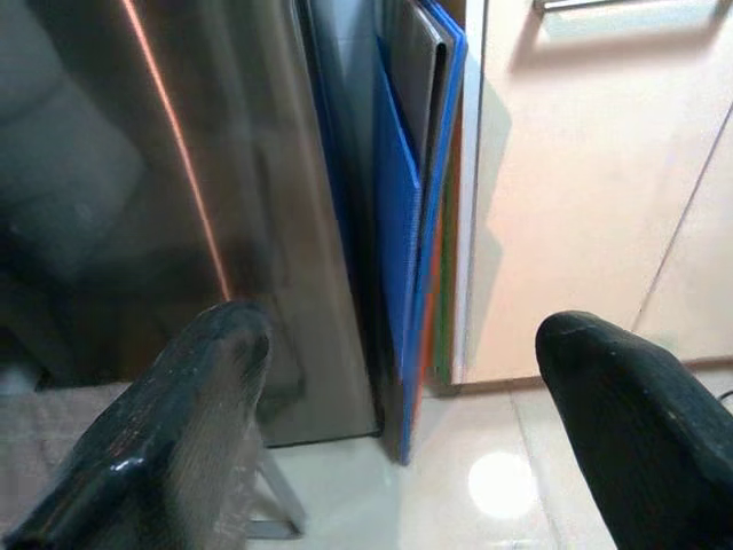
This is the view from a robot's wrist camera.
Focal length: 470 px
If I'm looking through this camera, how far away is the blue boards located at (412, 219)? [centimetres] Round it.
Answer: ~46 cm
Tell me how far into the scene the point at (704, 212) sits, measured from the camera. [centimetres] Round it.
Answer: ~63 cm
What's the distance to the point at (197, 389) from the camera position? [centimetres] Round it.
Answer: ~7 cm
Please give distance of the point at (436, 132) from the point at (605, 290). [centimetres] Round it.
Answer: ~47 cm
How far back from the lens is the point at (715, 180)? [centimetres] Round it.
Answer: ~59 cm
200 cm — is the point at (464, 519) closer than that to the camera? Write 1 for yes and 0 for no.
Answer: 1
